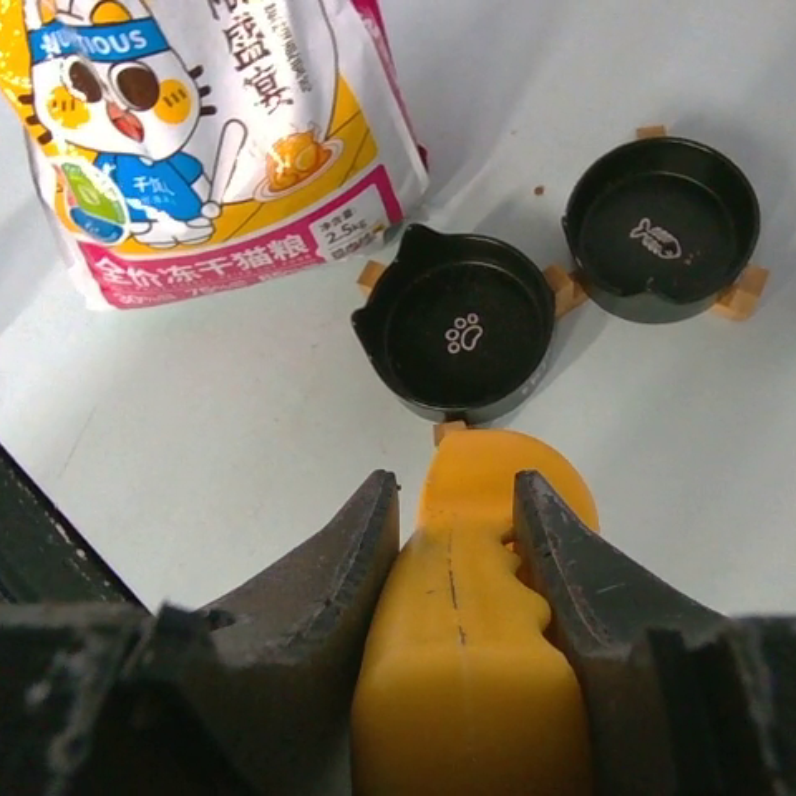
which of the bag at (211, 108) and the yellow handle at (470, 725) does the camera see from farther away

Probably the bag.

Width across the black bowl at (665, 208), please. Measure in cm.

Somewhere near 12.4 cm.

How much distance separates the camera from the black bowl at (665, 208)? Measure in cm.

The camera is 50.6 cm from the black bowl at (665, 208).

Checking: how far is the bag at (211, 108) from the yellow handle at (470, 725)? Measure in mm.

My estimate is 410 mm.

